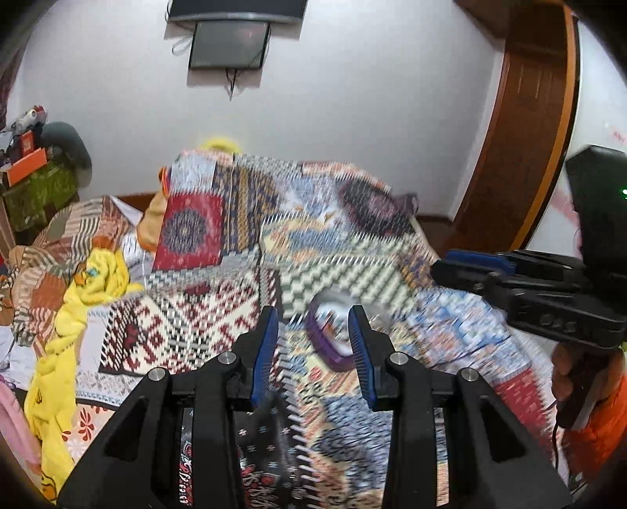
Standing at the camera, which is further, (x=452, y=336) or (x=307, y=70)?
(x=307, y=70)

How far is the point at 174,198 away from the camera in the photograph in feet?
1.697

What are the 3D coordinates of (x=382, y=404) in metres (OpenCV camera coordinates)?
(0.022, 0.049, 0.064)

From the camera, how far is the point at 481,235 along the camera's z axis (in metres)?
1.693

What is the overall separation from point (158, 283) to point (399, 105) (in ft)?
5.440

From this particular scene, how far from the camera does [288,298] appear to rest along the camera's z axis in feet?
0.993

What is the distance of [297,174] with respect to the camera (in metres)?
0.786

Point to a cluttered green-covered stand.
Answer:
[35,188]

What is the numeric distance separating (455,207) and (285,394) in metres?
2.350

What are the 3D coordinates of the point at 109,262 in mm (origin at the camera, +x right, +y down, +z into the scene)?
(-460, 24, 394)

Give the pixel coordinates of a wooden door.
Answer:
(525, 129)

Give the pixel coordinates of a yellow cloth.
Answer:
(75, 309)

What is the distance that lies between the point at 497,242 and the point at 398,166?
1025mm

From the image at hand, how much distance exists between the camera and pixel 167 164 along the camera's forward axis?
1.175 metres

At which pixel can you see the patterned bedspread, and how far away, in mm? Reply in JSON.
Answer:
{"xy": [220, 321], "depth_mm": 258}

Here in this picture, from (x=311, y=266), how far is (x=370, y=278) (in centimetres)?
9.5

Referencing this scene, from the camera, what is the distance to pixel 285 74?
1.063 metres

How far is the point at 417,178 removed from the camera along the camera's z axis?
5.758 ft

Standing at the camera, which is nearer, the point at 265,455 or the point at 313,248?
the point at 265,455

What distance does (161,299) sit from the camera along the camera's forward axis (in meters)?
0.253

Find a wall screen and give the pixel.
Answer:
(229, 43)

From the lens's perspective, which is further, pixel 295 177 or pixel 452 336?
pixel 295 177
